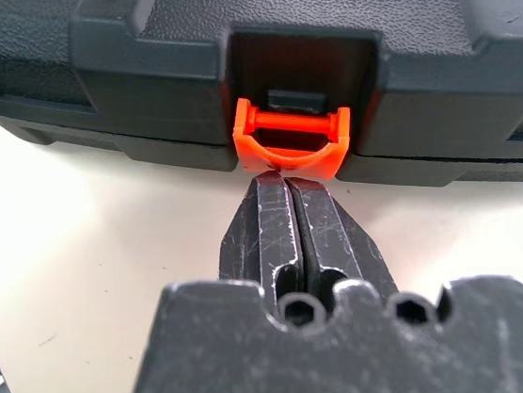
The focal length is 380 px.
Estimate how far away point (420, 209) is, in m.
0.121
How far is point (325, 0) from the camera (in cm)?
7.8
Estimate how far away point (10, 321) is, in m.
0.120
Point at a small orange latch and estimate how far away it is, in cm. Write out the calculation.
Location: (320, 164)
Endpoints: (233, 133), (348, 144)
Size in pixels = √((348 − 233)² + (144 − 133)²) = 116 px
True size ≈ 2.5 cm
Depth = focal length × true size / size in pixels = 380 × 2.5 / 116 = 8.2 cm
